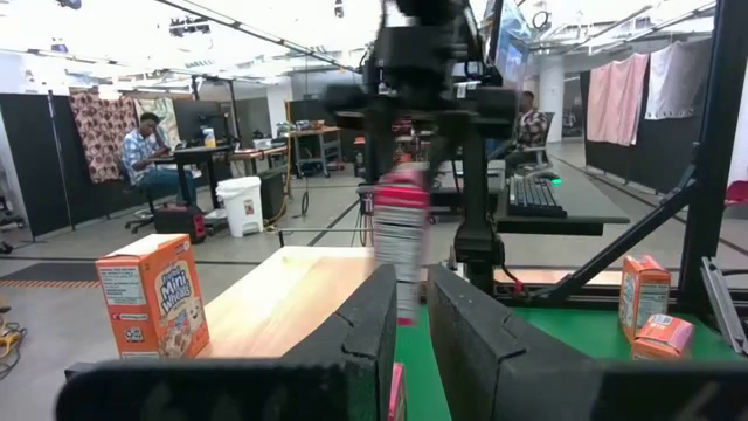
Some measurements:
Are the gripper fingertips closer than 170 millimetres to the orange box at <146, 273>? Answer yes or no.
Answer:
No.
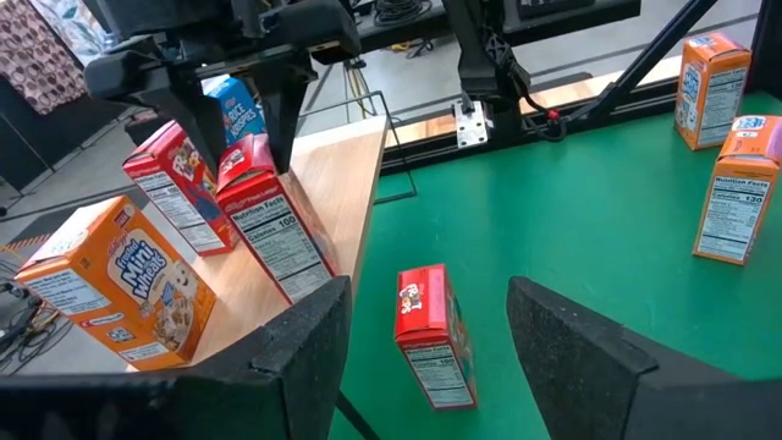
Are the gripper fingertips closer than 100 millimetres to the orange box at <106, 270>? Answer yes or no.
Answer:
No.
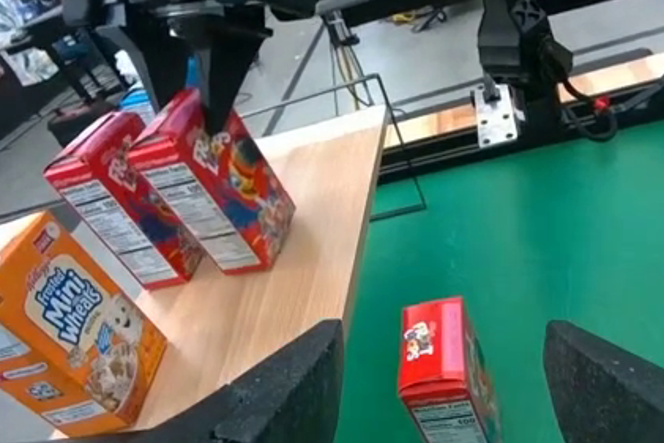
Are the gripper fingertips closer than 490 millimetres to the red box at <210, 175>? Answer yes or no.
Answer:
Yes.
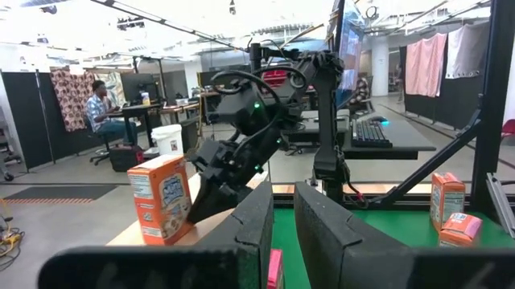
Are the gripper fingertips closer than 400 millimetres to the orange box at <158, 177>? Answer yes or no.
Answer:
Yes.
